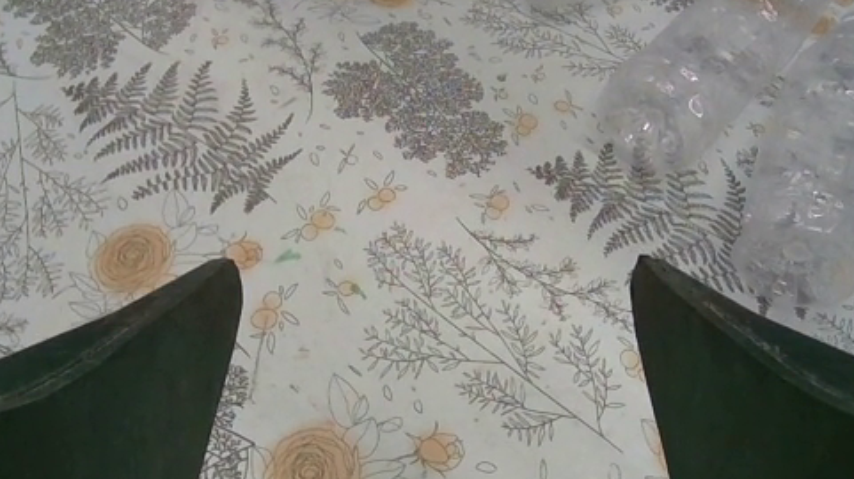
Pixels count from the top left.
the bottle at (828,160) less than 0.5 m from the end effector fingertips
Answer:
Yes.
